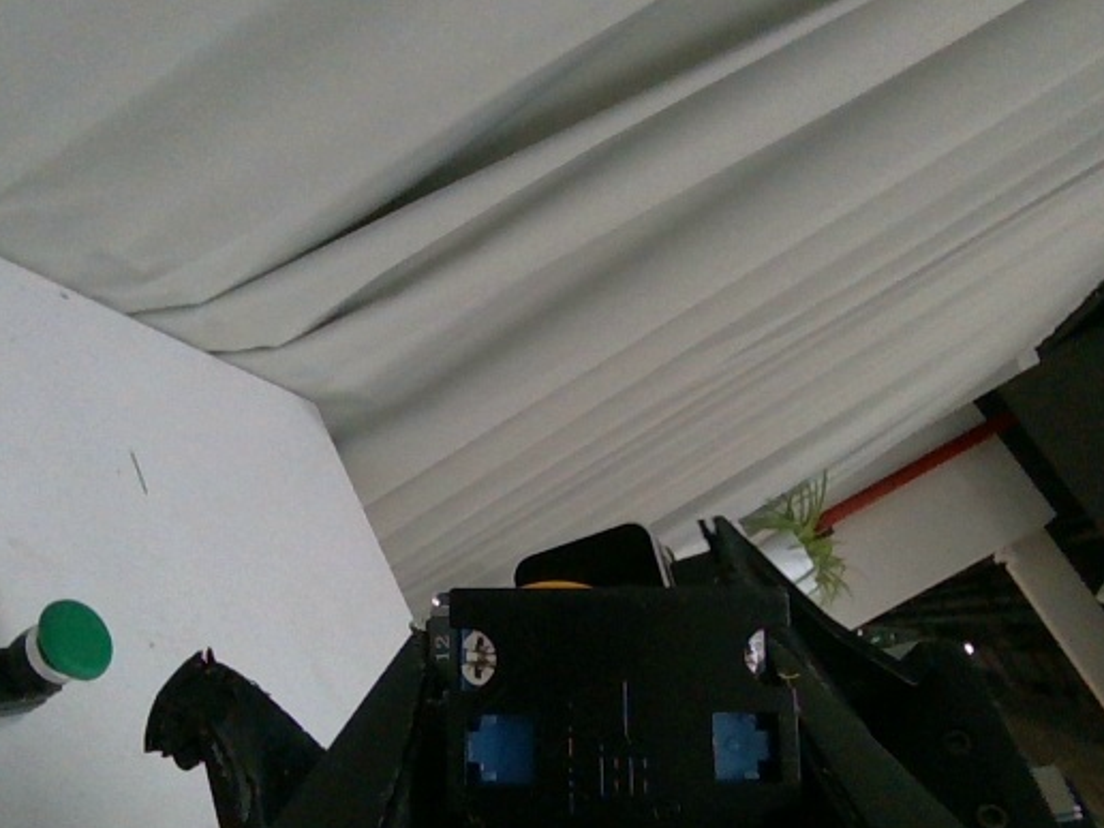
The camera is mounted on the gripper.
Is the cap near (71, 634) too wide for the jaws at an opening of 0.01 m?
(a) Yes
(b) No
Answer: (a)
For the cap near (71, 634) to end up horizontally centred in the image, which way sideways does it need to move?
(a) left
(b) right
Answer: (b)
